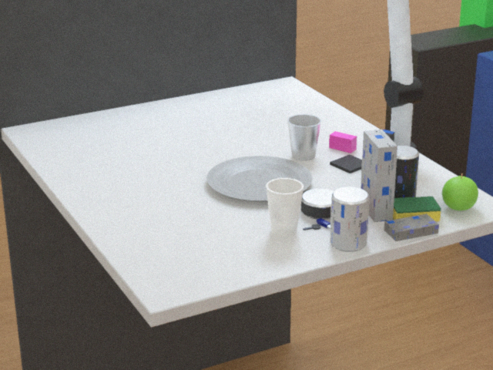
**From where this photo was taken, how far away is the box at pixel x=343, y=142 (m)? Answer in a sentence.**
The distance between the lens and the box at pixel x=343, y=142 is 2.50m.

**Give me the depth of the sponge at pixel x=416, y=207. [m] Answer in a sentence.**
Measured from the camera, the sponge at pixel x=416, y=207 is 2.17m away.

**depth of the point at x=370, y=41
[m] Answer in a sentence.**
Seen from the camera, the point at x=370, y=41 lies at a depth of 6.28m.

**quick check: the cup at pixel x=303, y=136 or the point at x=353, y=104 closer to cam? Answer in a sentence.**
Of the cup at pixel x=303, y=136 and the point at x=353, y=104, the one in front from the camera's view is the cup at pixel x=303, y=136.

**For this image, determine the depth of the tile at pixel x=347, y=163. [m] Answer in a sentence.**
The tile at pixel x=347, y=163 has a depth from the camera of 2.42m.

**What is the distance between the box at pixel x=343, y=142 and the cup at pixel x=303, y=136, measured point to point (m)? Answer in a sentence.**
Between the box at pixel x=343, y=142 and the cup at pixel x=303, y=136, the distance is 0.12m.

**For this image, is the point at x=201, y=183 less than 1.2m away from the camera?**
no

